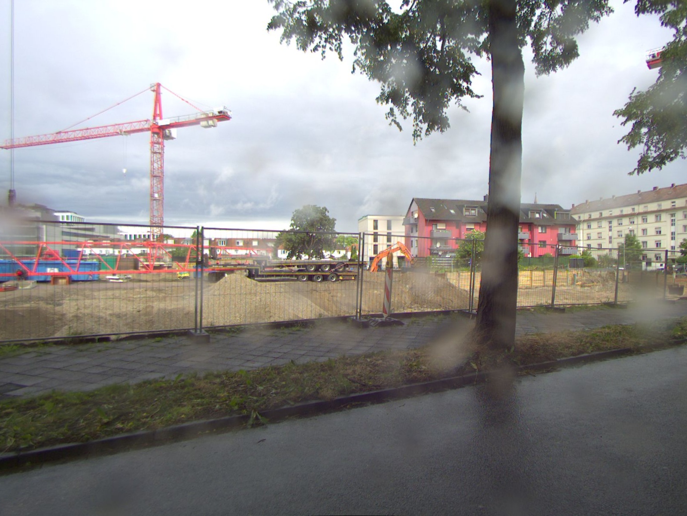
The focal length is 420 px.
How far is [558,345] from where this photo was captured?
715 centimetres

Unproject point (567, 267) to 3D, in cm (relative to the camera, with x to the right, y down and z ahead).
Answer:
(3742, 152, 6929)

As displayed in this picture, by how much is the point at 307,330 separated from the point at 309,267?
91.9 feet

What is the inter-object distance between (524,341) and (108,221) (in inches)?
278

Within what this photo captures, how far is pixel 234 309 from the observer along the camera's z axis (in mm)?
19401

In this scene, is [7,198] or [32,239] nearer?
[7,198]

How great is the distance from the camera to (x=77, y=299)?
822 inches

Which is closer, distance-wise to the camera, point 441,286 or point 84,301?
point 84,301

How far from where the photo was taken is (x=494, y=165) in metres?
6.74

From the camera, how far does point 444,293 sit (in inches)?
1528

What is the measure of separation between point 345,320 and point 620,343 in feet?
17.8

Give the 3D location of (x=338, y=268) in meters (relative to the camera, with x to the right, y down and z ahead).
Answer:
(-0.40, 0.93, 38.20)

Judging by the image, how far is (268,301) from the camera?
789 inches

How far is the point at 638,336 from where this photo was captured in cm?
814

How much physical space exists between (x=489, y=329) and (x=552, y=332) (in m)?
2.68

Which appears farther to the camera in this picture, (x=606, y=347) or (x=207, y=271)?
(x=207, y=271)

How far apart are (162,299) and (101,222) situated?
1429 cm

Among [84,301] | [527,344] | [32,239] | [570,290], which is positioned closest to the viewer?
[527,344]

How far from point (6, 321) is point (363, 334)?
14.6 metres

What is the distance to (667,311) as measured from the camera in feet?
40.7

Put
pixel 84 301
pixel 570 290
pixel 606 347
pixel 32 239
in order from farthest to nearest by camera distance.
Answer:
pixel 570 290 > pixel 32 239 > pixel 84 301 > pixel 606 347

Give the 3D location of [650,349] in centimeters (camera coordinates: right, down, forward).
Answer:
(582, 166, 780)

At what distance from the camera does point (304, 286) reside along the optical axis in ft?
114
